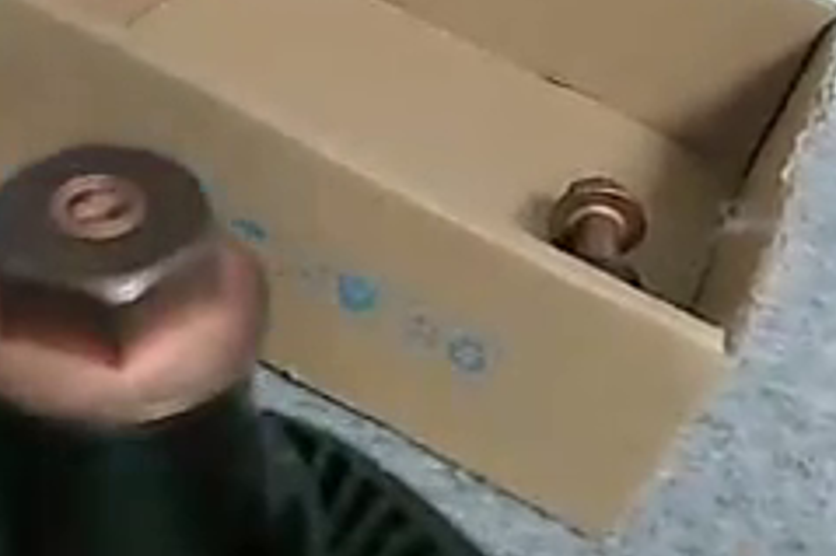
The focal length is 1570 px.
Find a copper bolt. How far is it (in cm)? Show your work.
Position in the image: (596, 222)
Edge pixels: (558, 200), (639, 241)
Span in pixels = √((639 − 558)² + (241 − 200)²) = 91 px
True span ≈ 1.9 cm
Distance from the camera = focal length × true span / span in pixels = 1570 × 1.9 / 91 = 32.8 cm
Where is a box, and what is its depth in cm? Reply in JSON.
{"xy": [393, 33], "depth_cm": 40.9}
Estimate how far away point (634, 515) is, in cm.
29.2
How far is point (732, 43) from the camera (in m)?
0.38
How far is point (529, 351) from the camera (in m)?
0.27
